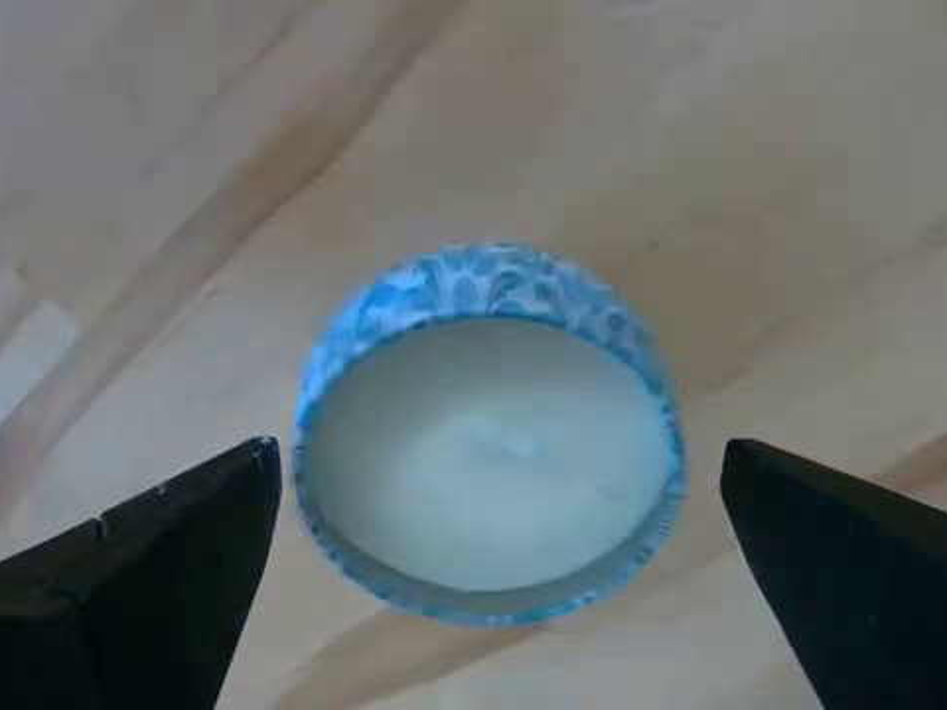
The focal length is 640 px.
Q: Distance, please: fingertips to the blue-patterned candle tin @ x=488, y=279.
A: roughly 1.4 inches
